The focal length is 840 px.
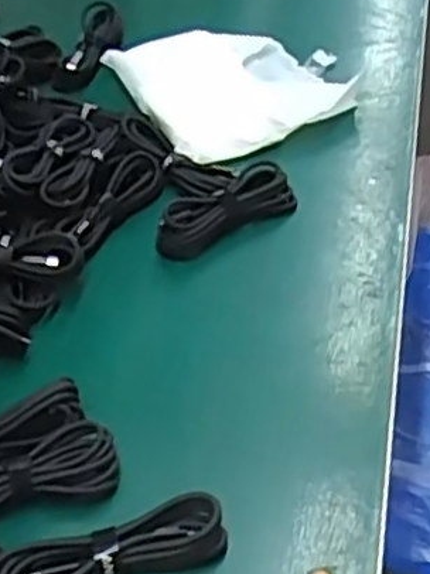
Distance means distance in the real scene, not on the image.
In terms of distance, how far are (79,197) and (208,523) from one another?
276 millimetres

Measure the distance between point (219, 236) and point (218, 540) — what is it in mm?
252

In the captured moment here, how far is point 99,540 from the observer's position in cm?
41.6

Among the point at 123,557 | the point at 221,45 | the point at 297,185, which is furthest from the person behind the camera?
the point at 221,45

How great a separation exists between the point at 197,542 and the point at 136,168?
31.5 cm

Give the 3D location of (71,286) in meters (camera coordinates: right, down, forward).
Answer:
(-0.098, 0.000, 0.583)

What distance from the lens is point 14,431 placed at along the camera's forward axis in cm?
46.5

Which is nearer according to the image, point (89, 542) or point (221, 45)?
point (89, 542)

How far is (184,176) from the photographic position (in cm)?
64.3

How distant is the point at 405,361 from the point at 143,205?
0.966m

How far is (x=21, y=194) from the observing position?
0.593 meters

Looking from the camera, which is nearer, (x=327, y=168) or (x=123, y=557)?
(x=123, y=557)

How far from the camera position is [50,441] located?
0.456 m

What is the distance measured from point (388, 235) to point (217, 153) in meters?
0.156

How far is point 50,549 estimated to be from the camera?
0.413 m

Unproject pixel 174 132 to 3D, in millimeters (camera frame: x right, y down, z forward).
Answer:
(-31, -119, 668)

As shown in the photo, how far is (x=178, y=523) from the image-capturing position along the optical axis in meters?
0.418

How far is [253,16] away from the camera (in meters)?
0.950

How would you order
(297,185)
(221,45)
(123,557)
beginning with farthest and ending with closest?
(221,45), (297,185), (123,557)

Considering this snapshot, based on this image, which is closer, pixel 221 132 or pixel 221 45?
pixel 221 132

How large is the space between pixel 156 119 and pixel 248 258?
0.510 ft

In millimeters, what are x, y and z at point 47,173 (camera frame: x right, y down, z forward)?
(-120, -81, 620)

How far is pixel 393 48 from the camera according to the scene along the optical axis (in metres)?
0.825
